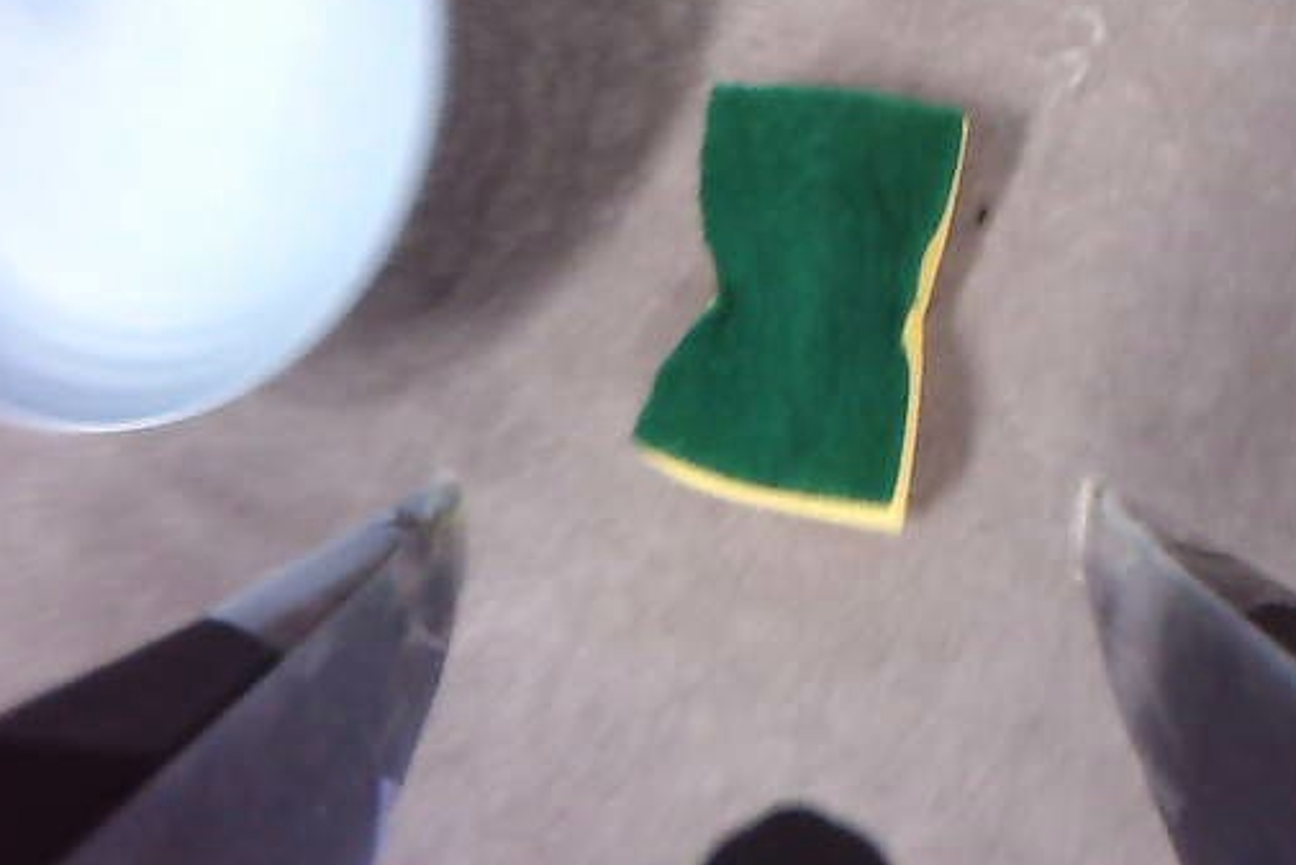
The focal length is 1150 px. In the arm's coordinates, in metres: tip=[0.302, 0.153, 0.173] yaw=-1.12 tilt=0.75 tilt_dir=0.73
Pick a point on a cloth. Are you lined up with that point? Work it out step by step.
Cloth: pixel (804, 301)
Spot straight below the gripper: (940, 616)
Offset right in the image ~ -0.024 m
Offset up in the image ~ 0.069 m
Image right, in the arm's axes = (cos(yaw), sin(yaw)) = (cos(-1.12), sin(-1.12)) = (0.436, -0.900)
Image up, in the arm's axes = (-sin(yaw), cos(yaw)) = (0.900, 0.436)
Move = offset right * image right + offset up * image up = -0.024 * (0.436, -0.900) + 0.069 * (0.900, 0.436) = (0.052, 0.052) m
Goal = tip + move = (0.302, 0.153) + (0.052, 0.052) = (0.354, 0.205) m
Length of the move = sqrt(0.052**2 + 0.052**2) = 0.074 m
Lined up (within 0.02 m)? 0.074 >= 0.02, so no
